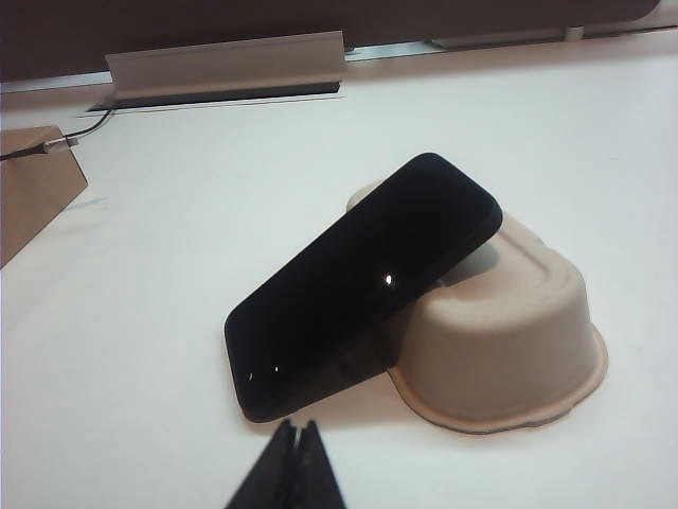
The distance from the camera to the phone at <360, 278> is twenty-five centimetres.
A straight line from the phone at <360, 278> to pixel <655, 439> would be fifteen centimetres long.
The beige pulp tray at <503, 329> lies at roughly twenty-one centimetres from the camera.
Looking through the camera, pixel <210, 456> is about twenty-three centimetres away.
The segment joining the beige pulp tray at <503, 329> and pixel <435, 50> has a length of sixty-four centimetres.
The camera is separated from pixel <590, 422> by twenty-three centimetres.
The distance from the camera to pixel <513, 230> is twenty-six centimetres.
